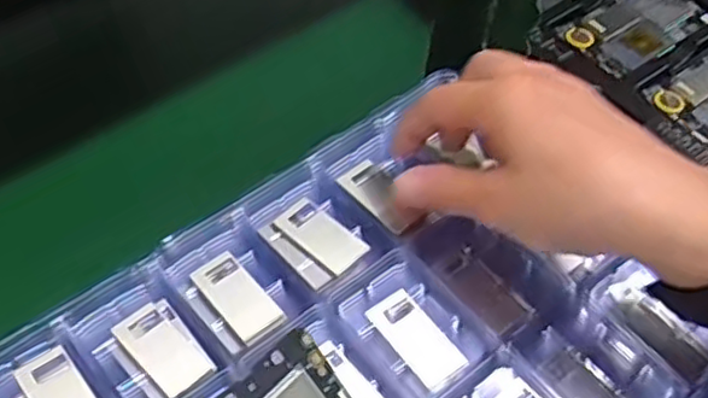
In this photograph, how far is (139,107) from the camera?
66.0cm

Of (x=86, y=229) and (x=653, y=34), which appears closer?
(x=653, y=34)

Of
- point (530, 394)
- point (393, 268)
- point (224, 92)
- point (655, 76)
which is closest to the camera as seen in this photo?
point (530, 394)

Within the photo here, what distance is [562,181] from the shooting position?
283 mm

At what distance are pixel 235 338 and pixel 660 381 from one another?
7.11 inches

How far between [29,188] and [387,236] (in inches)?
17.08

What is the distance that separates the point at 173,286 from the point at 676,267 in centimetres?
20.4

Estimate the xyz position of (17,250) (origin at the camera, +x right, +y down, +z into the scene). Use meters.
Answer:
(-0.296, 0.045, 0.654)

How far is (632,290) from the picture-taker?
0.345 meters

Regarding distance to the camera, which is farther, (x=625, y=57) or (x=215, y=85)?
(x=215, y=85)

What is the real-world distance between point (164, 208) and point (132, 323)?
346 millimetres

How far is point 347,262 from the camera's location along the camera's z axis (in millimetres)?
347

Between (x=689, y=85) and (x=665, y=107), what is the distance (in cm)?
3.5

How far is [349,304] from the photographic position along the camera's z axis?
1.089 feet

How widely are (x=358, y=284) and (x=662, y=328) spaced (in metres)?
0.136

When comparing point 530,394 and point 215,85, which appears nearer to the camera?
point 530,394

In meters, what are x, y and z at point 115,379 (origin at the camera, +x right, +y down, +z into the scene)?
(-0.103, 0.077, 0.319)

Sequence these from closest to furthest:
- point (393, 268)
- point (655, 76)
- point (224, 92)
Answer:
point (393, 268) → point (655, 76) → point (224, 92)

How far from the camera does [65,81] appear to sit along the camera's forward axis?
0.652 metres

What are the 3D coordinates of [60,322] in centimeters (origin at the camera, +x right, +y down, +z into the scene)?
(-12.4, 5.2, 31.5)

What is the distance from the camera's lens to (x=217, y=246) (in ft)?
1.147

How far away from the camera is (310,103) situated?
1.970 ft

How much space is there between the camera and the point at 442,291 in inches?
13.17
